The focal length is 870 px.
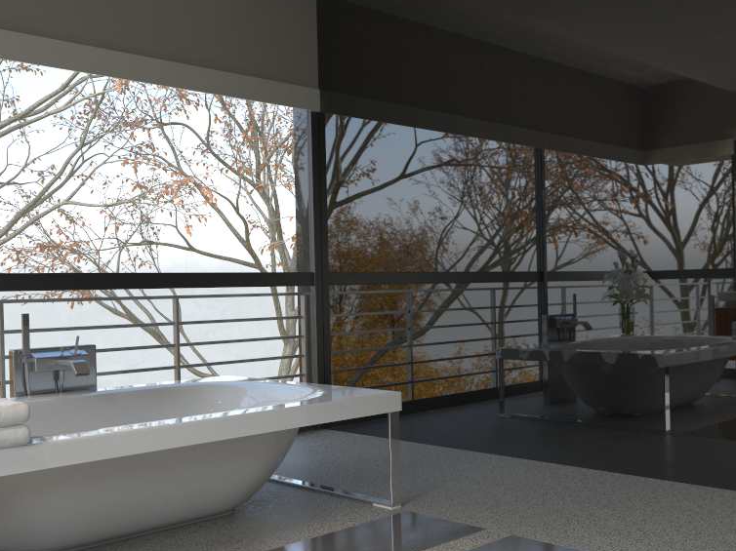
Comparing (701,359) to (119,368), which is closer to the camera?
(701,359)

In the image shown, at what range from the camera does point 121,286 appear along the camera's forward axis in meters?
4.95

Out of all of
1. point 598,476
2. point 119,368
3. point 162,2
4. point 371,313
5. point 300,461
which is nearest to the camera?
point 598,476

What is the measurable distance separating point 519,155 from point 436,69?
84 centimetres

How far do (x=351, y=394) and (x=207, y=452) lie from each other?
682 mm

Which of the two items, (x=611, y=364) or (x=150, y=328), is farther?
(x=150, y=328)

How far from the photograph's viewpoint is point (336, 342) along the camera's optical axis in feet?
19.2

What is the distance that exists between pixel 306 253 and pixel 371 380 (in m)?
4.88

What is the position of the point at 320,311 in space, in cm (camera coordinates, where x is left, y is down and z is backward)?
(32, 25, -594)

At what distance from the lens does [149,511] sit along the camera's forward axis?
3.30 m

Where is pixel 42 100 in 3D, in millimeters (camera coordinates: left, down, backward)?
(6217, -3335, -16764)

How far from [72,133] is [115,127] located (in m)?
12.3

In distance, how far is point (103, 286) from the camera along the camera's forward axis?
16.0 ft

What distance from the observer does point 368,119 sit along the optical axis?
5613 mm

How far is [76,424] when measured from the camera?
3.91 meters

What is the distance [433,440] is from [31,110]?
13.5 meters

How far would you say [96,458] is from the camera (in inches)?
110

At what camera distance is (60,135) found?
21.1 feet

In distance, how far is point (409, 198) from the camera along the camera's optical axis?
5348 mm

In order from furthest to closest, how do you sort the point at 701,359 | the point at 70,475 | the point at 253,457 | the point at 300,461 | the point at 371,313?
the point at 371,313 > the point at 300,461 > the point at 701,359 > the point at 253,457 > the point at 70,475

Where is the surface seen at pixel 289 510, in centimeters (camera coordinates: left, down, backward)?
(34, 102, -375)

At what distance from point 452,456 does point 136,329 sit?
288 centimetres
